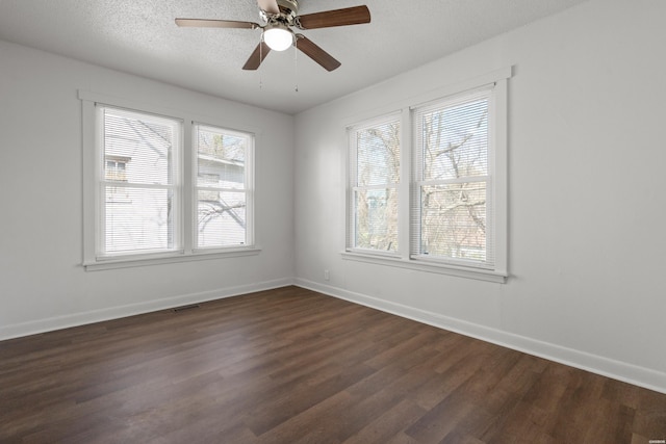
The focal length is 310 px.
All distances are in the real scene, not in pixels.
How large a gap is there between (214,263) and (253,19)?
3.05 metres

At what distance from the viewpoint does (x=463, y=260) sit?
10.5 feet

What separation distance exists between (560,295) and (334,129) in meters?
3.32

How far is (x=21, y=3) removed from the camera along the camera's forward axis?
2.44m

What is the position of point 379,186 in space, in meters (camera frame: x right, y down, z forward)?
(0.59, -0.45, 4.00)

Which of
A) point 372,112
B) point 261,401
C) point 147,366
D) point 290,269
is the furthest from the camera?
point 290,269

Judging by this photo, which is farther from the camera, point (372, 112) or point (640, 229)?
point (372, 112)

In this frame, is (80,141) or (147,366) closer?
(147,366)

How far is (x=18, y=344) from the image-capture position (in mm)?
2840

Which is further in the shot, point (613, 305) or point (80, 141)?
point (80, 141)

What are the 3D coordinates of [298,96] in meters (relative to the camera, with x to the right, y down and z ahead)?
(-0.48, -1.75, 4.37)

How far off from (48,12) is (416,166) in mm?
3593

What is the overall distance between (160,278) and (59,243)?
42.0 inches

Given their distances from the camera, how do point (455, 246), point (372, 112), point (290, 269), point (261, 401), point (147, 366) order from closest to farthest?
point (261, 401) < point (147, 366) < point (455, 246) < point (372, 112) < point (290, 269)

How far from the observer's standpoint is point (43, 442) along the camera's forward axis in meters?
1.62

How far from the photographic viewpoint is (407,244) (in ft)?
11.9

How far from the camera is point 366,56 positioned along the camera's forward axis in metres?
3.24

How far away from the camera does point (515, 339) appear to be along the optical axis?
279 cm

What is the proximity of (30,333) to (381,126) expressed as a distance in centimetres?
435

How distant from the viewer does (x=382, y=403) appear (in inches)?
77.5

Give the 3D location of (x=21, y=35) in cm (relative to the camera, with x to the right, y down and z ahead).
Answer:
(-285, -170, 287)

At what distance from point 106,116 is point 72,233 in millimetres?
1347

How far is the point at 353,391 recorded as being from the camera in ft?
6.92
